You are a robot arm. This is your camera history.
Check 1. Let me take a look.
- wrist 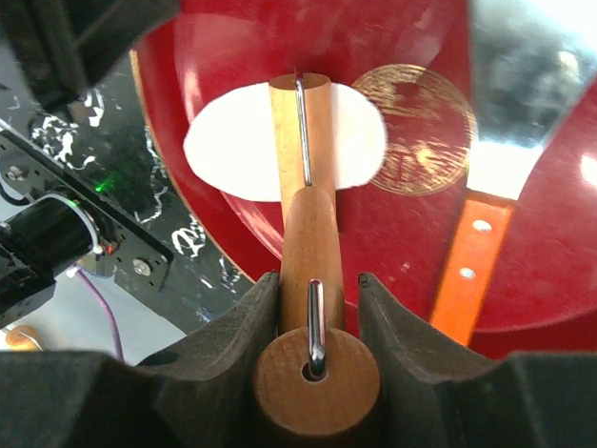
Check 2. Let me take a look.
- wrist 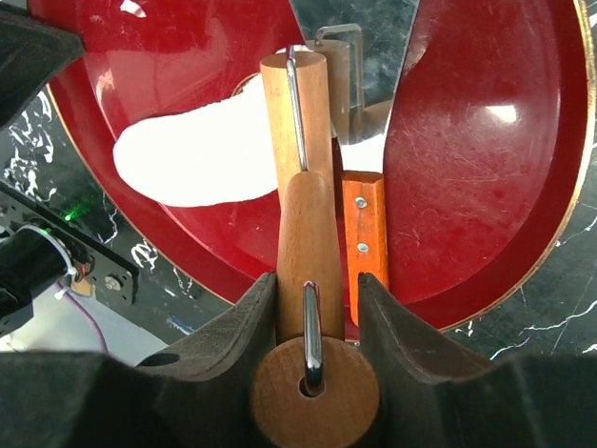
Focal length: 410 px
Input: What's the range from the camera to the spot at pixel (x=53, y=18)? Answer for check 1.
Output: 15.0 cm
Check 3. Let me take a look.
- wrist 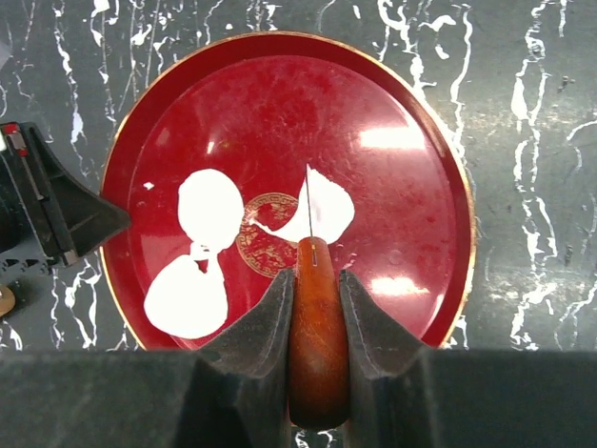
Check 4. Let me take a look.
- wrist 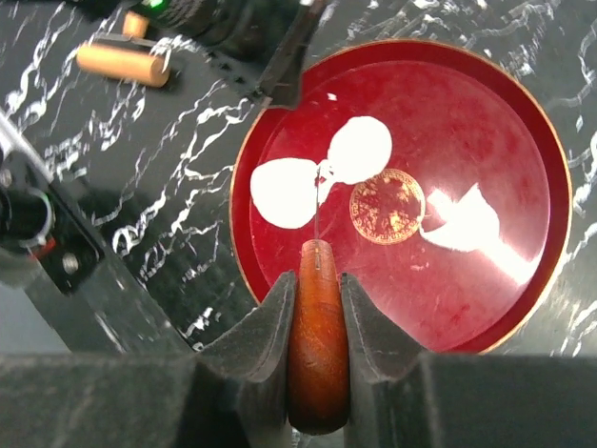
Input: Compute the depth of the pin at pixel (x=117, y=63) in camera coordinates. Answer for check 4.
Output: 47.0 cm
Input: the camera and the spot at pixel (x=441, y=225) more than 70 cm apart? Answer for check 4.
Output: no
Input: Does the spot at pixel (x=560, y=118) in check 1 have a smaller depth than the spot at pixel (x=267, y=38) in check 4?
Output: yes
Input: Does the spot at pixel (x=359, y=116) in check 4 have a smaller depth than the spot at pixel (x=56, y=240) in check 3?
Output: no
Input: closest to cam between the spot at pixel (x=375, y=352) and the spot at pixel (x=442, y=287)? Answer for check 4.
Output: the spot at pixel (x=375, y=352)
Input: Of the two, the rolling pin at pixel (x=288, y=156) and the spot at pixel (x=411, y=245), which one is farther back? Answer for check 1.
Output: the spot at pixel (x=411, y=245)
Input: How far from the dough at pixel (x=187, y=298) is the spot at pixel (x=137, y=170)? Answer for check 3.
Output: 11.8 cm
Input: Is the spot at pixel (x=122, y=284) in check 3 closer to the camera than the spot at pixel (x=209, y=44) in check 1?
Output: no
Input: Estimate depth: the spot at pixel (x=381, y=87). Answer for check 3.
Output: 29.8 cm
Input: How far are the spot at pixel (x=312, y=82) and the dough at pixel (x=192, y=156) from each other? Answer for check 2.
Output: 12.8 cm
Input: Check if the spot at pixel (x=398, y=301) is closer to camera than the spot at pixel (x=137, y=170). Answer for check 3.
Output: yes
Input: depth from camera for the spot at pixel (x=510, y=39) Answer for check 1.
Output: 16.3 cm
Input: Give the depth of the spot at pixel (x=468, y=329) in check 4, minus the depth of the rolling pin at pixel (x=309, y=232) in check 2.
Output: 20.2 cm
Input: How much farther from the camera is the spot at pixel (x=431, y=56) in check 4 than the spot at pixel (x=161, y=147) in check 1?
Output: 10.9 cm
